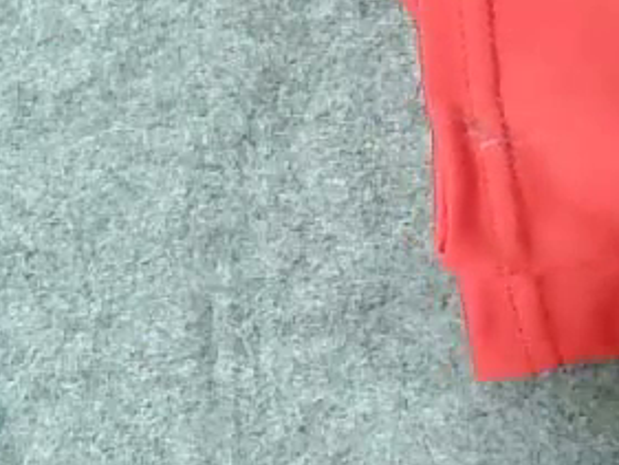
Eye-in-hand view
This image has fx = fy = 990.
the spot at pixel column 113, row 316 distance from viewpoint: 0.26 metres
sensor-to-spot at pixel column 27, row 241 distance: 0.27 metres
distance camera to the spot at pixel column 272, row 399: 0.24 metres
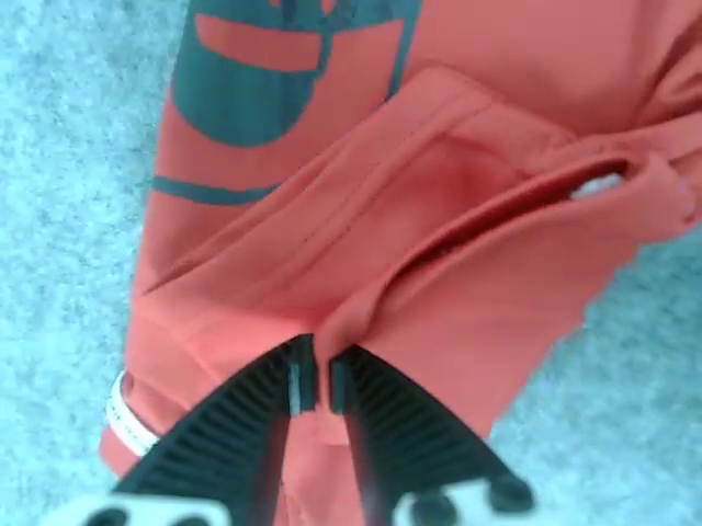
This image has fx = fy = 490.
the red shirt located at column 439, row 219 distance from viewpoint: 0.13 metres
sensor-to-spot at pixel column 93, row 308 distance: 0.16 metres
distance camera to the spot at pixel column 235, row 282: 0.14 metres
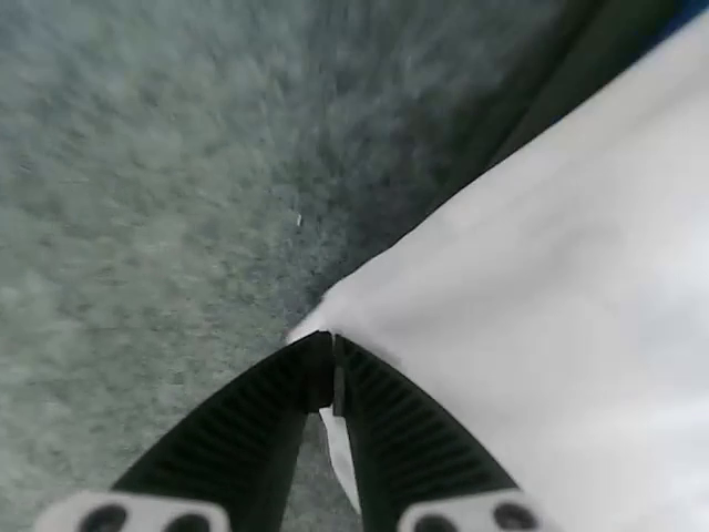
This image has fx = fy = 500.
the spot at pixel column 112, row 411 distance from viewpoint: 0.17 metres
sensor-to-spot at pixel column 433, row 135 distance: 0.13 metres
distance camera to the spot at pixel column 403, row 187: 0.13 metres
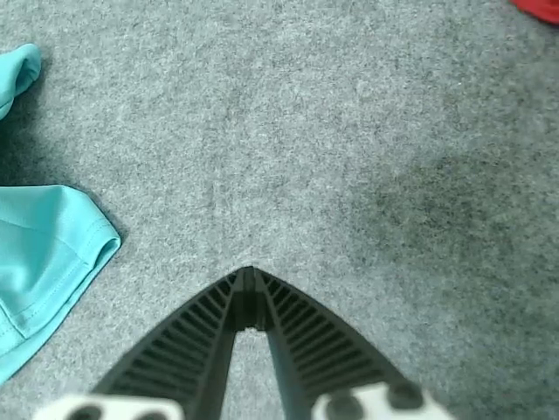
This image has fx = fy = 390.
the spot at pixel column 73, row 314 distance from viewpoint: 0.25 metres
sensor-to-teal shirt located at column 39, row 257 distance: 0.25 metres
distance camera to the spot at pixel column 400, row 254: 0.22 metres
